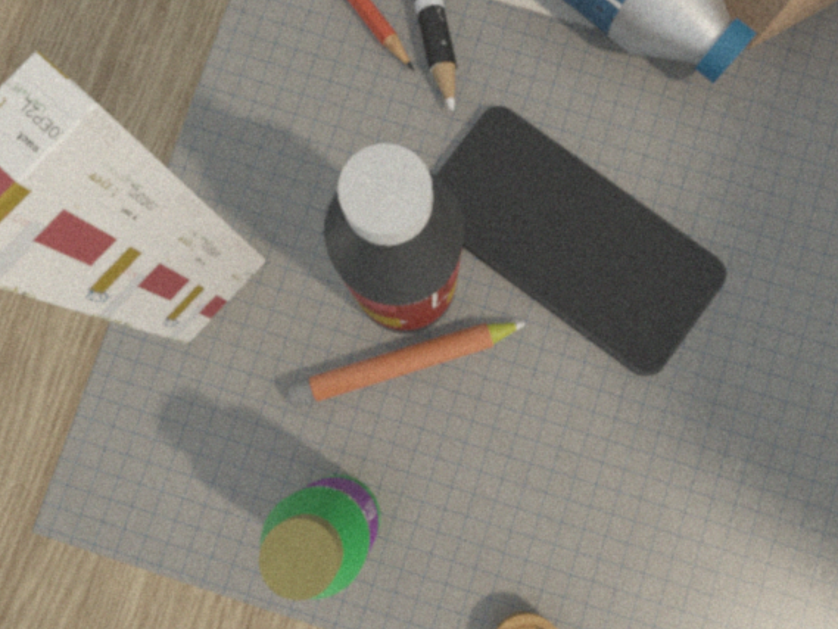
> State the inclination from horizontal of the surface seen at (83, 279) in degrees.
90°
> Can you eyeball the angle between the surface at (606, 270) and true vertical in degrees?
90°
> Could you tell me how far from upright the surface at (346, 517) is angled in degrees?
26°
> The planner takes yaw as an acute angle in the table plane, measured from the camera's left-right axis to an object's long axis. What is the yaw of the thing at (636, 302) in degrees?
37°
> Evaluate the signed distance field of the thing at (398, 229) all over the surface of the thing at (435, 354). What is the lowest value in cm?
0.7 cm
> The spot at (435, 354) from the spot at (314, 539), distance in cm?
12.8 cm
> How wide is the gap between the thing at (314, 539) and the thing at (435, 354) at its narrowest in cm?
3.9 cm
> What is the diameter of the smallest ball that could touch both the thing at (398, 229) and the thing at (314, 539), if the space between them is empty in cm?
8.0 cm
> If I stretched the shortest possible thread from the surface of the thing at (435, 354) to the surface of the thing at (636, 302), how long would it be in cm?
1.4 cm
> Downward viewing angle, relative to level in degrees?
81°
